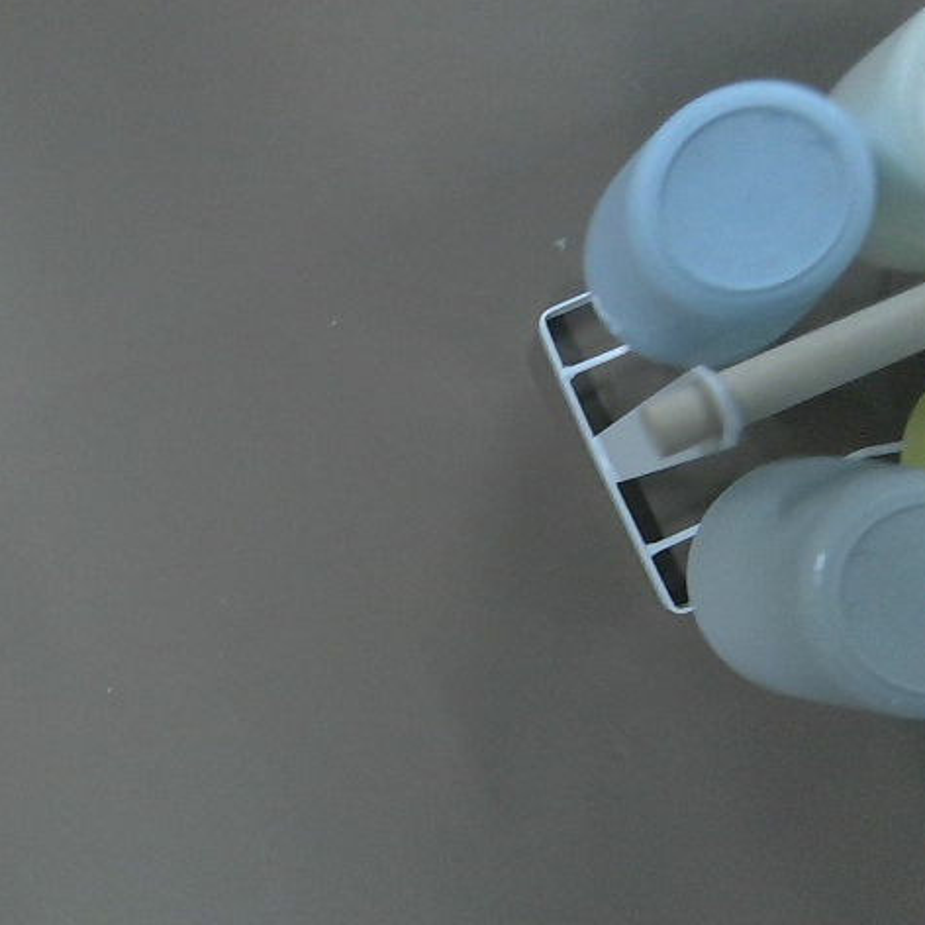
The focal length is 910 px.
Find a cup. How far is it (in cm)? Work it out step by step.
Pixel: (733, 218)
Opposite edges: (647, 142), (812, 307)
Size in pixels = sqrt((812 - 647)^2 + (307 - 142)^2) = 233 px
True size ≈ 5.8 cm
Distance = focal length * true size / size in pixels = 910 * 5.8 / 233 = 22.7 cm
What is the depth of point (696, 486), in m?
0.37
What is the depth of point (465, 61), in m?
0.40
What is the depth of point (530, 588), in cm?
37.6
